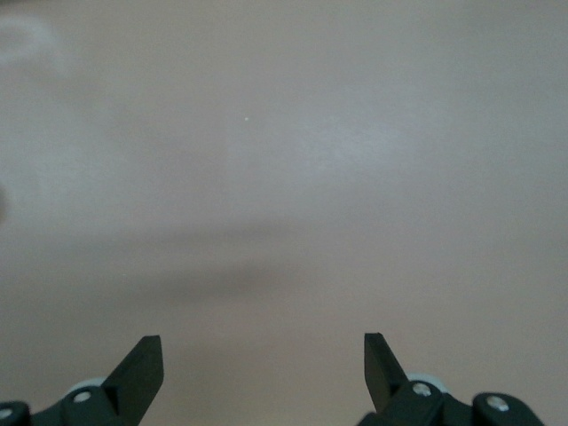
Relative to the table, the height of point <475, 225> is 0 centimetres.
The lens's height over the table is 61 centimetres.
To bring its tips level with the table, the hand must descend 46 centimetres.
